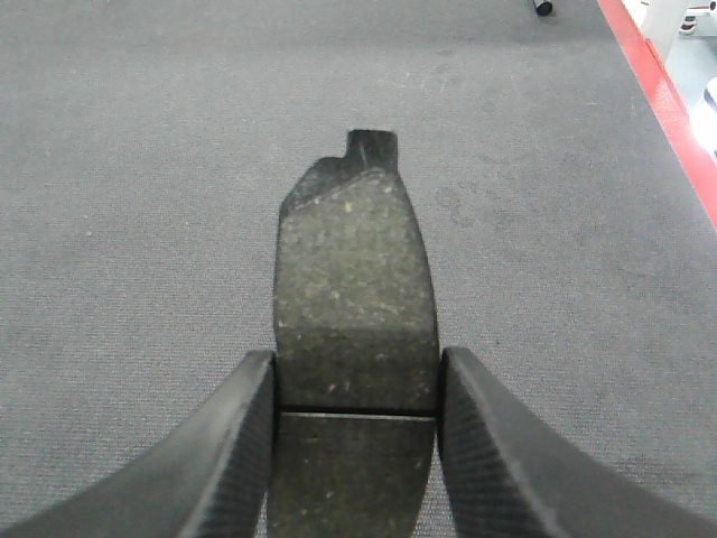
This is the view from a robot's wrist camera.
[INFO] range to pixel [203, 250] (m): 0.42
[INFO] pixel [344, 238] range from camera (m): 0.12
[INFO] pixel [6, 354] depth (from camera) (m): 0.36
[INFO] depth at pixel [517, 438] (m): 0.08
